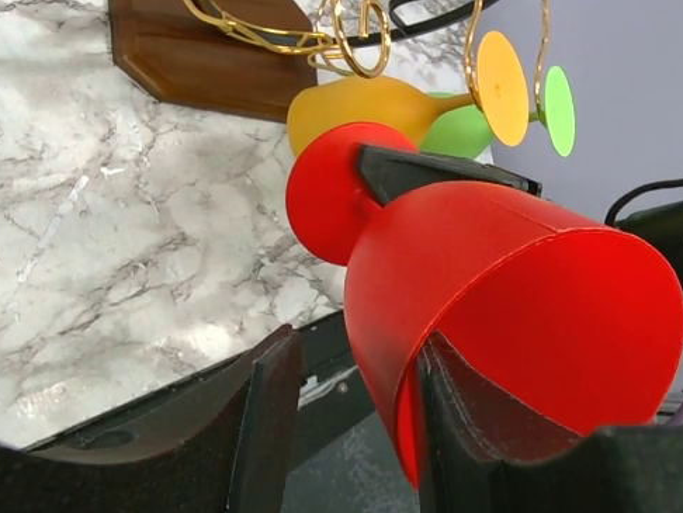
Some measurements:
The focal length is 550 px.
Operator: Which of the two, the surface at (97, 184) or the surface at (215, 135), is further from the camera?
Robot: The farther one is the surface at (215, 135).
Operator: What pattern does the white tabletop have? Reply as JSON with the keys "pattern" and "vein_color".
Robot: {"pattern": "marble", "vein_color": "grey"}
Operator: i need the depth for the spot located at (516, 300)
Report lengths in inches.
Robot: The camera is 7.9 inches from the spot located at (516, 300).
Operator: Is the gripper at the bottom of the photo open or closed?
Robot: It's open.
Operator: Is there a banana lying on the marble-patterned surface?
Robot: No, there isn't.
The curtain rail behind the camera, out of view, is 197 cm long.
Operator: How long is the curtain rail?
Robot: The curtain rail is 197 cm long.
